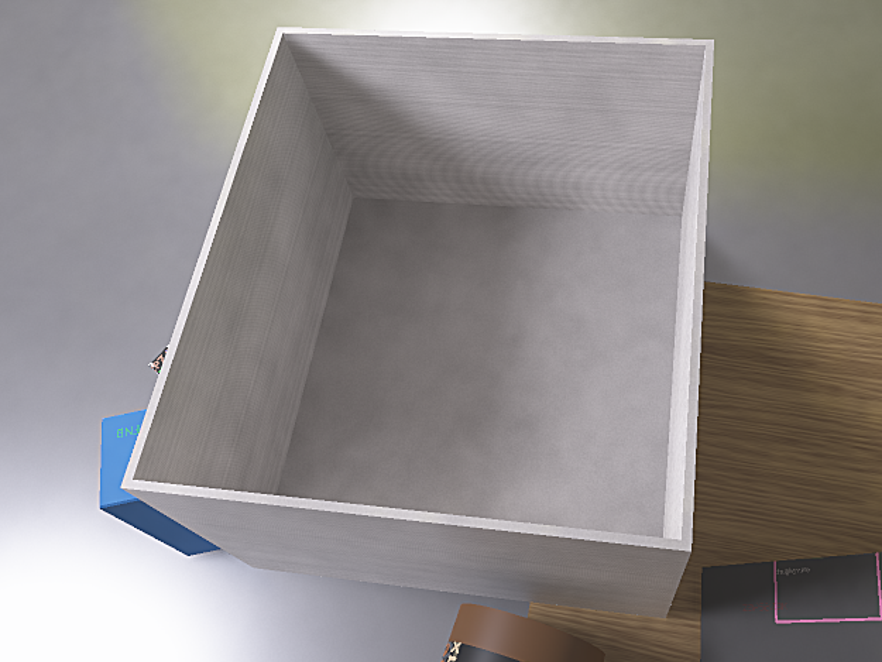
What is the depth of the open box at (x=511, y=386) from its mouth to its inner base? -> Around 12.1 centimetres.
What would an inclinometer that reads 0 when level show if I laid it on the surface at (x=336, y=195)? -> Around 90°.
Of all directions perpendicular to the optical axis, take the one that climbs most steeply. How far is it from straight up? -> Around 61°.
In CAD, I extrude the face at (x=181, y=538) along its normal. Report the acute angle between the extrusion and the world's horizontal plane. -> Around 0°.
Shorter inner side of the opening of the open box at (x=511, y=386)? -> Around 18.1 centimetres.
